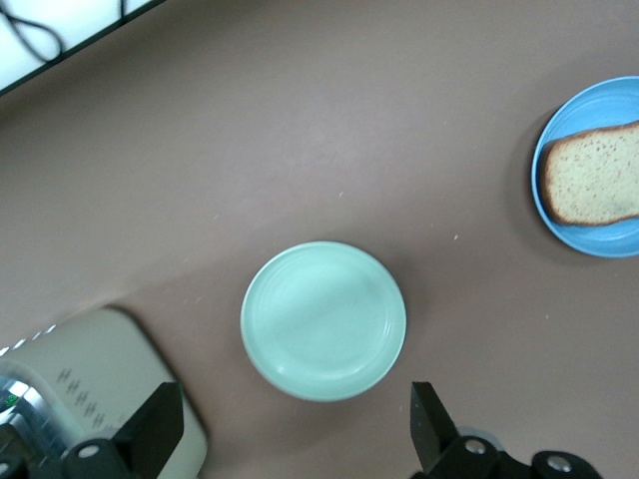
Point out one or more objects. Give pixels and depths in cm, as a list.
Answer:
- pale mint plate (324,318): 48.5 cm
- toaster (89,380): 37.5 cm

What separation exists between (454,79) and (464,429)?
43.9 cm

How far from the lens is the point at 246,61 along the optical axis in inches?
17.72

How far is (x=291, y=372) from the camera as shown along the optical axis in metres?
0.491

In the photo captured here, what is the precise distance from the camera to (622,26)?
42.9cm

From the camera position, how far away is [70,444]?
0.329m

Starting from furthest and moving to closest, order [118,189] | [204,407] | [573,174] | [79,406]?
[204,407], [118,189], [573,174], [79,406]

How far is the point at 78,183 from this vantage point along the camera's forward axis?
18.83 inches

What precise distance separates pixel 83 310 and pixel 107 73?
0.300 m

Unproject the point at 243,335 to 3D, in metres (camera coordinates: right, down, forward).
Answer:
(-0.096, 0.112, 0.469)

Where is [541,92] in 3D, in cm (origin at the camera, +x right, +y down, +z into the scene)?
(25.3, -17.5, 44.3)

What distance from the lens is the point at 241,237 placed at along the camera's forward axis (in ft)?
1.574

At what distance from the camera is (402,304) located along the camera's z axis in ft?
1.498

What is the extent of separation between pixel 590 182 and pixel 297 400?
1.443ft

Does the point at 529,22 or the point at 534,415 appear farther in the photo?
the point at 534,415

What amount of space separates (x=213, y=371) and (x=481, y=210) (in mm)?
397

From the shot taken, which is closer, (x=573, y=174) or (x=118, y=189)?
(x=573, y=174)

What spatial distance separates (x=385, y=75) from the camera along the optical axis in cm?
44.6
